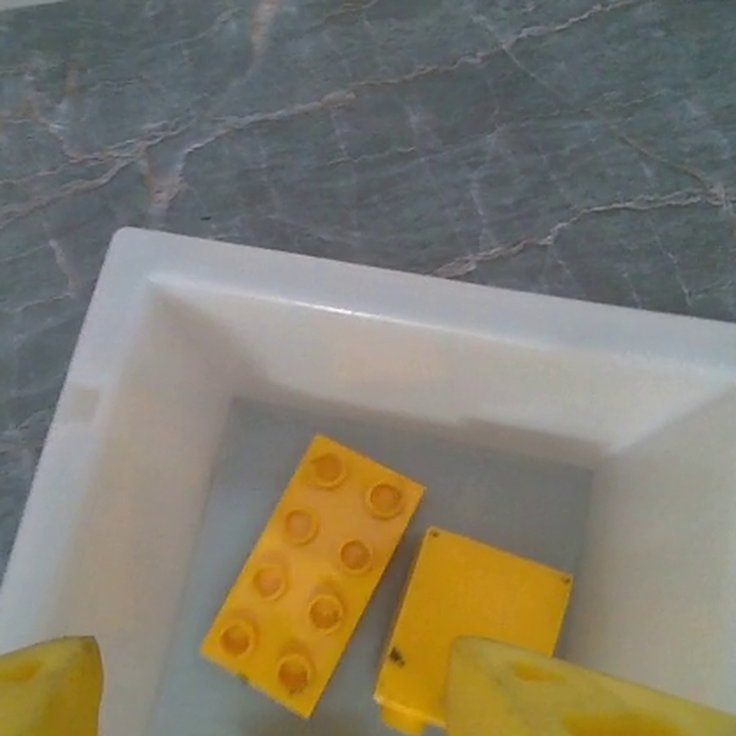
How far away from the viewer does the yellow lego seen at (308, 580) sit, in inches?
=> The depth is 6.7 inches.
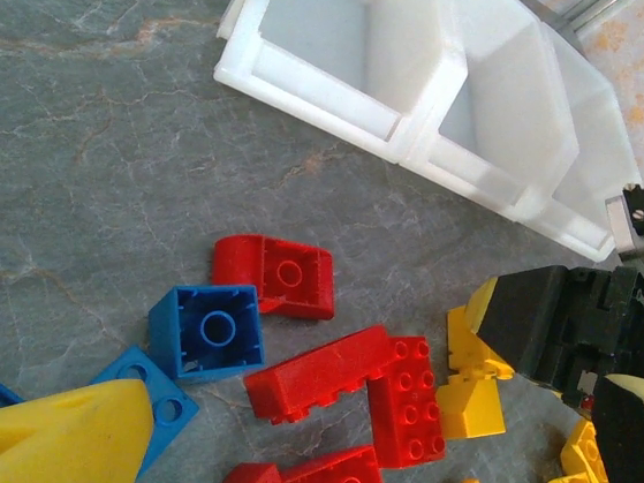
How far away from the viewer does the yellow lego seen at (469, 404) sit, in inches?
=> The depth is 9.5 inches.
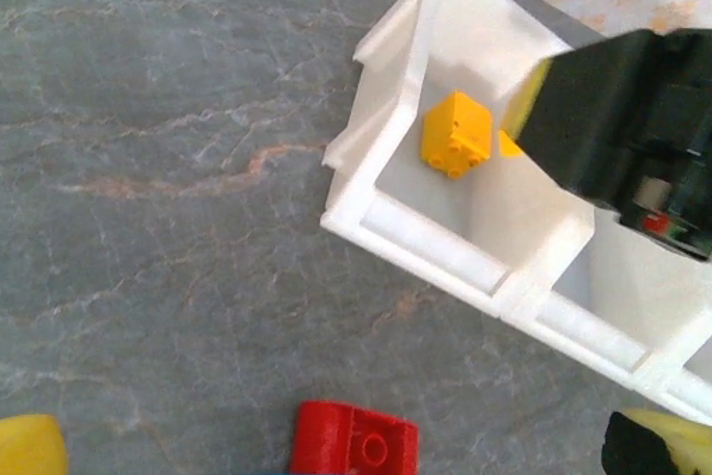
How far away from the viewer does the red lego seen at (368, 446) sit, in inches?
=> The depth is 9.9 inches.
